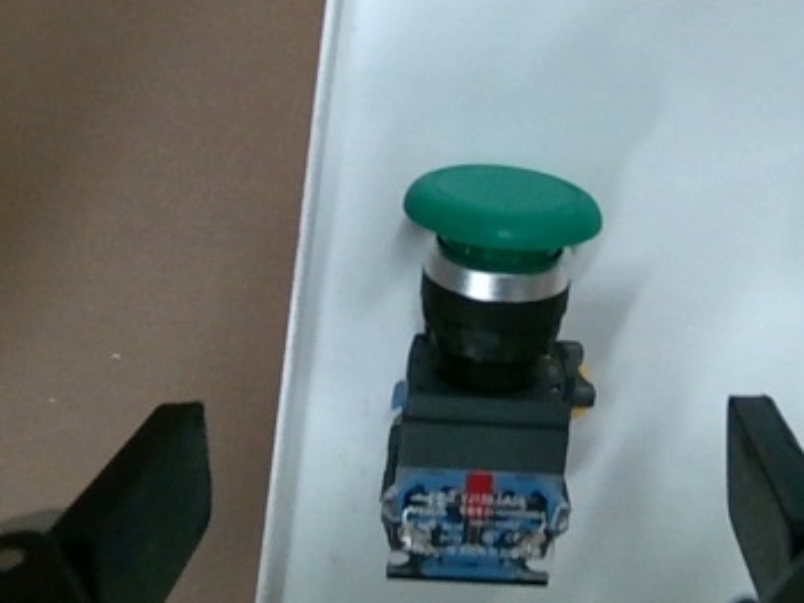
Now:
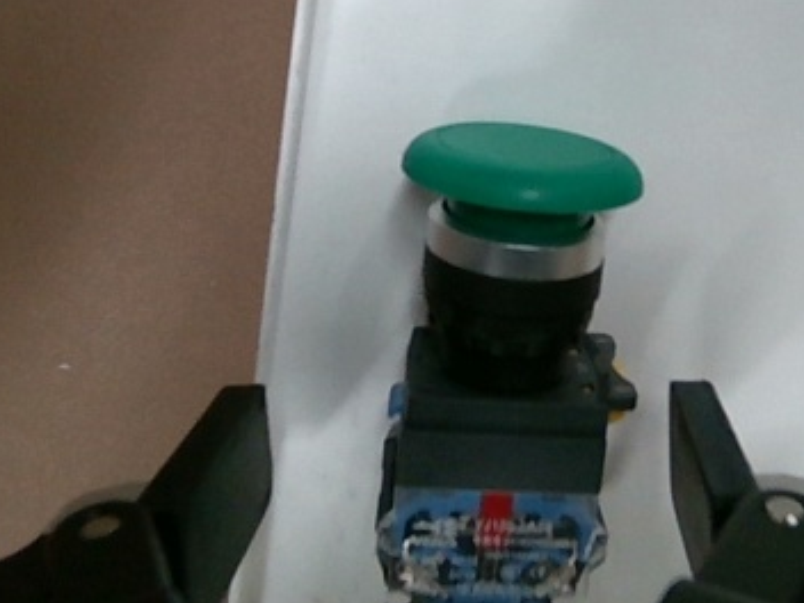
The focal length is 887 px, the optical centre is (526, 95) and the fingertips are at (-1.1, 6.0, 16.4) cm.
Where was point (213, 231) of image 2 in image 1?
[246, 240]
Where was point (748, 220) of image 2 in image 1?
[698, 245]
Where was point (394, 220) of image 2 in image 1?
[400, 242]
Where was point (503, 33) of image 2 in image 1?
[494, 81]
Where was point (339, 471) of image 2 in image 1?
[352, 452]
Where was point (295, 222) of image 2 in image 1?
[317, 244]
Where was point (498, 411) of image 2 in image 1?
[480, 407]
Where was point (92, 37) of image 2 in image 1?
[136, 69]
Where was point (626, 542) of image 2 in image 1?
[586, 514]
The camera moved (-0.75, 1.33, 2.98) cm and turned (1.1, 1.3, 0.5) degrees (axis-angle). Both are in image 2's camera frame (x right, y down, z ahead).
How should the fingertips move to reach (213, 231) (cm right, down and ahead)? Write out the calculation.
Same point in image 1: (246, 240)
Lens distortion: small
Without the rotation = (246, 240) rotated by (-1.1, -1.3, -0.5) degrees = (224, 261)
Parallax in y = 261 - 231 = 30 px
Pixels from centre = 261 - 95 = 166 px
Depth = (focal length × move down - pixels from centre × move ahead) / parallax = (887 × 1.33 - 166 × 2.98) / 30 = (1179.71 - 494.68) / 30 = 685.03 / 30 = 22.8 cm
Right of the camera = (x - centre x) × depth / focal length = (213 - 526) × 22.8 / 887 = -8.0 cm
Down from the camera = (y - centre y) × depth / focal length = (231 - 95) × 22.8 / 887 = 3.5 cm
From the fingertips = (right, down, depth) - fingertips = (-8.0, 3.5, 22.8) - (-1.1, 6.0, 16.4) = (-6.9, -2.5, 6.4) cm
Between the fingers? no
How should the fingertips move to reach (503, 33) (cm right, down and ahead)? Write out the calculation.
Same point in image 1: (494, 81)
Lens distortion: small
Without the rotation = (494, 81) rotated by (-1.1, -1.3, -0.5) degrees = (474, 98)
Parallax in y = 98 - 33 = 65 px
Pixels from centre = 98 - 95 = 3 px
Depth = (focal length × move down - pixels from centre × move ahead) / parallax = (887 × 1.33 - 3 × 2.98) / 65 = (1179.71 - 8.94) / 65 = 1170.77 / 65 = 18.0 cm
Right of the camera = (x - centre x) × depth / focal length = (503 - 526) × 18.0 / 887 = -0.5 cm
Down from the camera = (y - centre y) × depth / focal length = (33 - 95) × 18.0 / 887 = -1.3 cm
From the fingertips = (right, down, depth) - fingertips = (-0.5, -1.3, 18.0) - (-1.1, 6.0, 16.4) = (0.6, -7.3, 1.6) cm
Between the fingers? no
